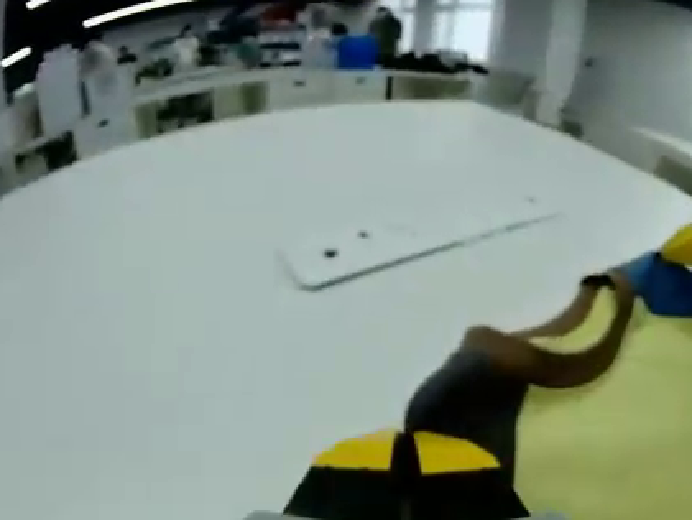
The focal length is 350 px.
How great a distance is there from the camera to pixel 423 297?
20.6cm

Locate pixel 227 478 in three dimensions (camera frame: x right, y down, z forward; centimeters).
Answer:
(-5.1, 8.5, 11.5)

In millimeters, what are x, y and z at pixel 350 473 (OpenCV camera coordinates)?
(-1, 54, 78)

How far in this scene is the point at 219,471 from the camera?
118 millimetres

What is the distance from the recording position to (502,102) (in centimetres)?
214.7

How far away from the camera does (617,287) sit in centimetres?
17.3

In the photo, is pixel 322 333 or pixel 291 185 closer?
pixel 322 333

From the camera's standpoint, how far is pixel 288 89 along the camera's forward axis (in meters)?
1.874

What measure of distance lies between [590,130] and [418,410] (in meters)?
4.653

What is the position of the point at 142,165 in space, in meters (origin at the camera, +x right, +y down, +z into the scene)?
(-0.322, -0.149, 0.466)

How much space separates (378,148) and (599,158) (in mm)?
462

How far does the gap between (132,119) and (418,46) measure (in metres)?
4.865

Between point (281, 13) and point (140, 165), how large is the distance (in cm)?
590.5

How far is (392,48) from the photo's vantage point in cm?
371.3

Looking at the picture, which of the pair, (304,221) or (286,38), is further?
(286,38)

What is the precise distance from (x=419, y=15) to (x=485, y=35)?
148.4cm

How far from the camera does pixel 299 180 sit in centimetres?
36.6

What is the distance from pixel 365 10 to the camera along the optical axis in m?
5.083

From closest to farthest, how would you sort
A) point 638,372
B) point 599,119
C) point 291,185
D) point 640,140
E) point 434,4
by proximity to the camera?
1. point 638,372
2. point 291,185
3. point 640,140
4. point 599,119
5. point 434,4

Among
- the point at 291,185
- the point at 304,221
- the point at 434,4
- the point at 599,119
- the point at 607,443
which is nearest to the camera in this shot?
the point at 607,443

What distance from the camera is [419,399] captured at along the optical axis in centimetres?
12.7

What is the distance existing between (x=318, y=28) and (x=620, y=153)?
15.633ft
